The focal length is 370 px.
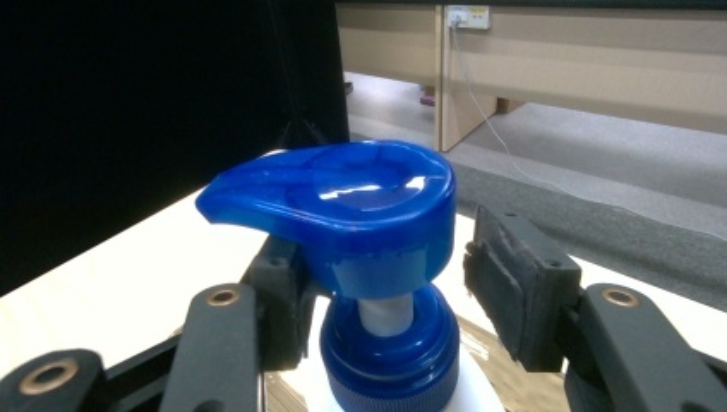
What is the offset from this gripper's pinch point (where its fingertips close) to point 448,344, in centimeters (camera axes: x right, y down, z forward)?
(0.9, 2.2, -3.6)

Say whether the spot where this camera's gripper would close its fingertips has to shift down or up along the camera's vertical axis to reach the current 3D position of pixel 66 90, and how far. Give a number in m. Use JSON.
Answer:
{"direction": "up", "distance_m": 0.304}

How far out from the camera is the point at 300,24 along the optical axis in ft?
4.19

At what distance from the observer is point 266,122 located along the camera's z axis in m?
1.45

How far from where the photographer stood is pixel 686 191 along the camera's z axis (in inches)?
53.01

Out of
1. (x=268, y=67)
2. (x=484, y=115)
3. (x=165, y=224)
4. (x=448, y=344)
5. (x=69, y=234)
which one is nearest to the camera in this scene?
(x=448, y=344)

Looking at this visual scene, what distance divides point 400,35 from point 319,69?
0.46 m

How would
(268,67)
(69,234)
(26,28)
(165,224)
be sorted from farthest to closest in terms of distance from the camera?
(268,67), (69,234), (26,28), (165,224)

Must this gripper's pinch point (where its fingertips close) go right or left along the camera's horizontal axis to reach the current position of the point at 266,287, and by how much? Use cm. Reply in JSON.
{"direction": "left", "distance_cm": 2.7}

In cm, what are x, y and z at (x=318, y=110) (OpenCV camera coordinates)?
(-17.5, -37.0, 145.4)

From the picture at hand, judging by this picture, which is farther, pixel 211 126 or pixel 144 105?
pixel 211 126

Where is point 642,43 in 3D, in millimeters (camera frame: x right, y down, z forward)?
(819, -475, 1085)

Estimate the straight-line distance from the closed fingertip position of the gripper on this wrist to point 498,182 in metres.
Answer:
1.51

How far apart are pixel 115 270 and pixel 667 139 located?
2043mm

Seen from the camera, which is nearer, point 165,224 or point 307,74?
point 165,224

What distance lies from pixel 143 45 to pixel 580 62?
1344mm

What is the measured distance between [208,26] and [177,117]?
0.995 ft

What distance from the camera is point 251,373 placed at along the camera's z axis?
5.0 cm

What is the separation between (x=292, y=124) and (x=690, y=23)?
1.26m

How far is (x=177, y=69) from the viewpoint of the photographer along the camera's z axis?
1.14 meters

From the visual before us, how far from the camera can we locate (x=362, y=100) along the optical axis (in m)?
2.35

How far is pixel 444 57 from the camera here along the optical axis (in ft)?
4.86

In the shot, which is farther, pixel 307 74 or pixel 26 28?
pixel 307 74

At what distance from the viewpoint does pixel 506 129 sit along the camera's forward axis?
6.050ft

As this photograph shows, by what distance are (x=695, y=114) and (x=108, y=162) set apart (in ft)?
5.69

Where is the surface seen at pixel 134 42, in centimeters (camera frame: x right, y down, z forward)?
(-64.0, -45.9, 103.6)

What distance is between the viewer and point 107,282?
0.45 metres
